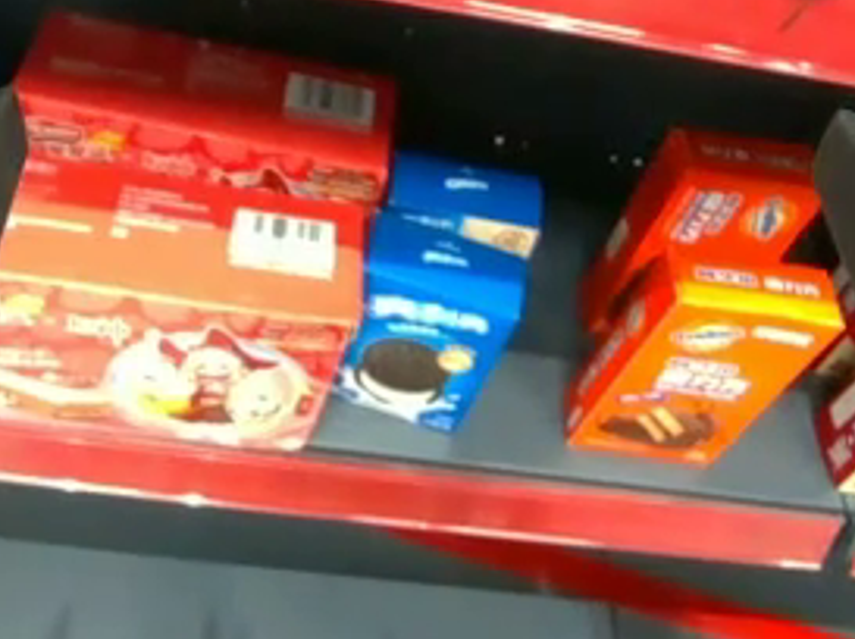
What does the red box at pixel 173,104 measure lengthwise? Give it in cm.
23.3cm
I want to know how far the red box at pixel 173,104 is from the camera. Give it in cm.
63.8cm
